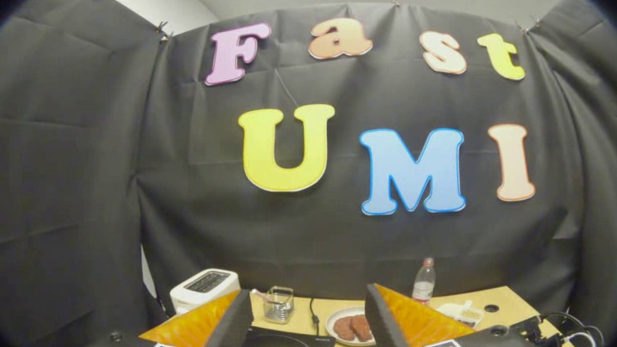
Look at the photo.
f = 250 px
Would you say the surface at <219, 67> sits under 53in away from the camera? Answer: Yes.
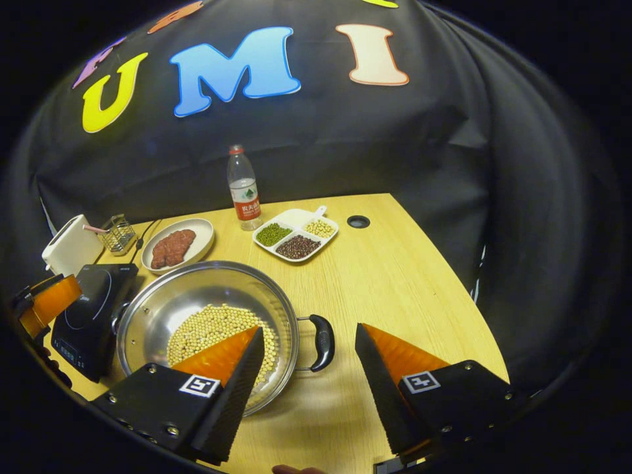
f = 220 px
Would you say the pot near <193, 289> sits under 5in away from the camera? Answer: No.
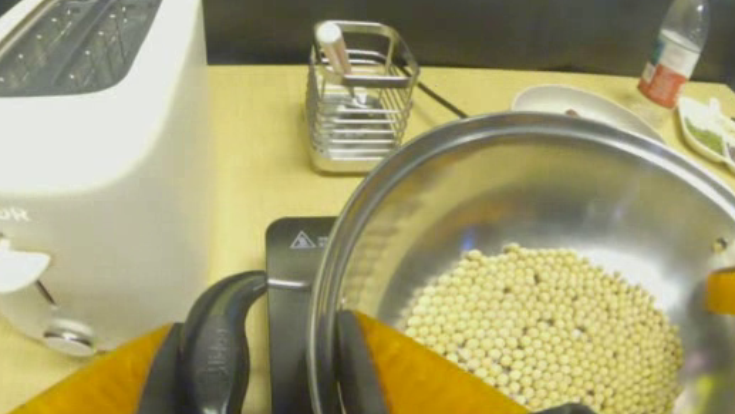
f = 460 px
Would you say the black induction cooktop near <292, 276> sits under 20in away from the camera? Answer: Yes.
